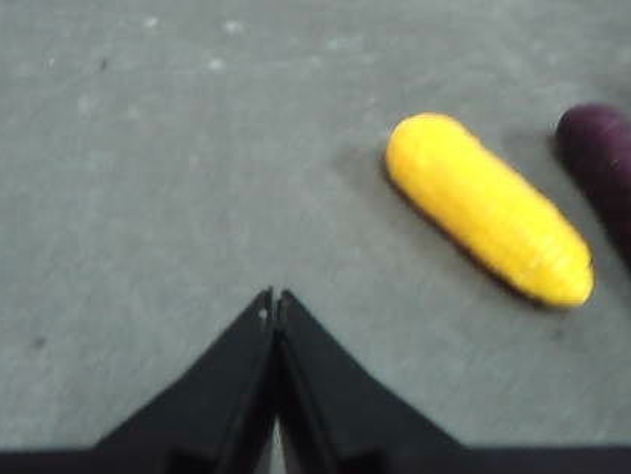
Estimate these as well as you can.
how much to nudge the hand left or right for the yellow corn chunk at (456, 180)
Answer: Something like 8.9 cm to the right.
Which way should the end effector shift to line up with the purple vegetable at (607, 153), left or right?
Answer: Pretty sure it's right.
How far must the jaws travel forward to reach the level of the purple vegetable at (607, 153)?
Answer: 25.3 cm more.
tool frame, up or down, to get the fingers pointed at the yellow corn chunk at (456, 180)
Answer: Shift down.
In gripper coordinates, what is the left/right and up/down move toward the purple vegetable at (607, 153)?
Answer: It's 18.4 cm to the right and 5.4 cm down.
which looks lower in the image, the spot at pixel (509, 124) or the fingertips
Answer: In the image, the fingertips appear lower than the spot at pixel (509, 124).
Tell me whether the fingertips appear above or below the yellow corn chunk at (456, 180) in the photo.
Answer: In the photo, the fingertips are below the yellow corn chunk at (456, 180).
